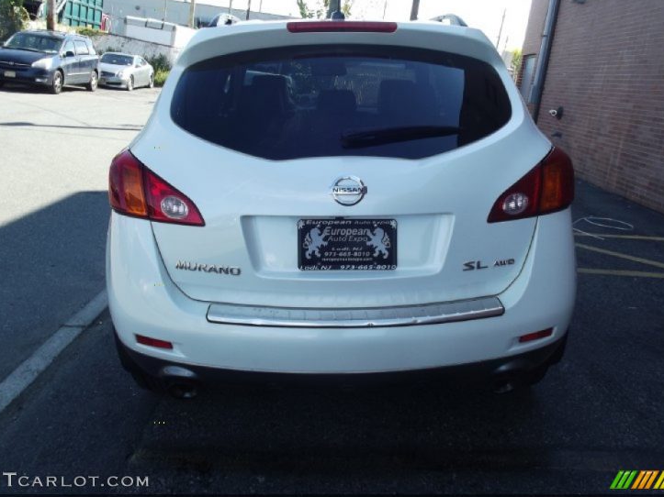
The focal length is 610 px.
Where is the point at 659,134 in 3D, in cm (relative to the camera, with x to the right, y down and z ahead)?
(453, -158, 831)

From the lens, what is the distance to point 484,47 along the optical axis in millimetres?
2542

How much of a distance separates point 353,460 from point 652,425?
1.52m

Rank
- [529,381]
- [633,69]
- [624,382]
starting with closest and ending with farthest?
[529,381] < [624,382] < [633,69]

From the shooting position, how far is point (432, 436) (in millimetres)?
2805

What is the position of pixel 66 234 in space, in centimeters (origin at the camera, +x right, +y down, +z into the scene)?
(-248, -13, 570)

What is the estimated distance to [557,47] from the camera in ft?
42.4

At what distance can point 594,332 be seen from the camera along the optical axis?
13.4ft

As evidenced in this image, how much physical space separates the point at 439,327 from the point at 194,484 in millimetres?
1179

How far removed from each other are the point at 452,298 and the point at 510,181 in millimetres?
509

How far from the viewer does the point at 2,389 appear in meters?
3.13

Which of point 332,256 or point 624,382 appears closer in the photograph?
point 332,256

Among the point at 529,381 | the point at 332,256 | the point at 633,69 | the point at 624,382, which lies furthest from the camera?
the point at 633,69

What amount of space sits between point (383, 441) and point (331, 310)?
855 millimetres

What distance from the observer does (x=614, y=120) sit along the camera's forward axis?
31.8ft

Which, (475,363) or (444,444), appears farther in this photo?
(444,444)

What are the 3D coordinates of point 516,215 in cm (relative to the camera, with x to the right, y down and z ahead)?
(72, -13, 236)

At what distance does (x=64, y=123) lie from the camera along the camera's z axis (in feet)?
43.9

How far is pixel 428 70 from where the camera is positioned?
2.54 meters

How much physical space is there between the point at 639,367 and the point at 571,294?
1.46 metres

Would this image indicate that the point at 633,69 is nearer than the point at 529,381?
No

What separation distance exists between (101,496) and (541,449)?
6.16 ft

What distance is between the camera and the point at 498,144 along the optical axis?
2.38 meters
